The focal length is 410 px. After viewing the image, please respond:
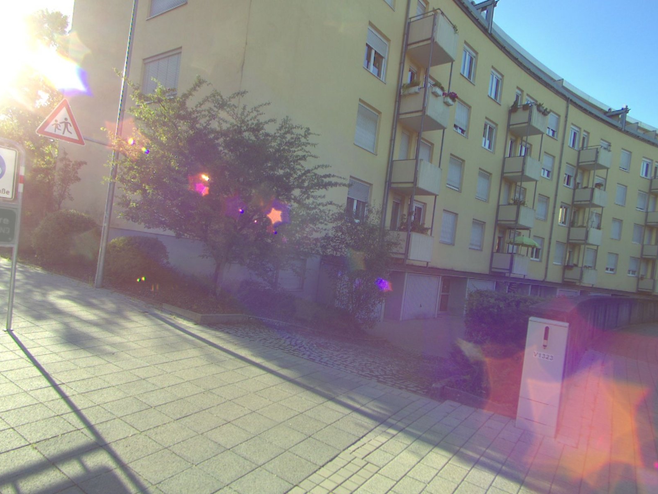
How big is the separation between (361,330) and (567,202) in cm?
2528

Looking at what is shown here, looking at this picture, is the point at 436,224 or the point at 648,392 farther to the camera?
the point at 436,224

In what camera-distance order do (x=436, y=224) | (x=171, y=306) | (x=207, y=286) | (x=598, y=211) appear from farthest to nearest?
1. (x=598, y=211)
2. (x=436, y=224)
3. (x=207, y=286)
4. (x=171, y=306)

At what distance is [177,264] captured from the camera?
457 inches

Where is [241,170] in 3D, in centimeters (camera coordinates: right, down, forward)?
(-163, -136, 749)

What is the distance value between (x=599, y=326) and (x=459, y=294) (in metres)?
10.9

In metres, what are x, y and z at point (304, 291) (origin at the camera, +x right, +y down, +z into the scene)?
(-0.84, 1.42, 13.48)

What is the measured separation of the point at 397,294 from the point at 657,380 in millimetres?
11232

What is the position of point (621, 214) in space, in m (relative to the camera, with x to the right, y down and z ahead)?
(24.18, -2.56, 34.92)

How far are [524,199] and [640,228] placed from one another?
55.8 ft

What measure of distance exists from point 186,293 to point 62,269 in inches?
171

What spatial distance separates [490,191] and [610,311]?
13057mm

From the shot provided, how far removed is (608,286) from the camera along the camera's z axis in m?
34.6

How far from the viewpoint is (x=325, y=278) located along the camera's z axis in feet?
45.8

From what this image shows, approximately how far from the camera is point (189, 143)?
25.1 feet

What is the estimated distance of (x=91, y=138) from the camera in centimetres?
1508

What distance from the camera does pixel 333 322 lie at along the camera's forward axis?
10853 mm

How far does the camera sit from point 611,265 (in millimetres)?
34867

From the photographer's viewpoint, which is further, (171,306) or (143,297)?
(143,297)

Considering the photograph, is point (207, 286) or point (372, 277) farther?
point (372, 277)

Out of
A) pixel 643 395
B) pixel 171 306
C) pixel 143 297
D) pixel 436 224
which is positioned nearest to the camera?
pixel 643 395

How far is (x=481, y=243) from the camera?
79.4ft

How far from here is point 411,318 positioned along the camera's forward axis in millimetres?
17905
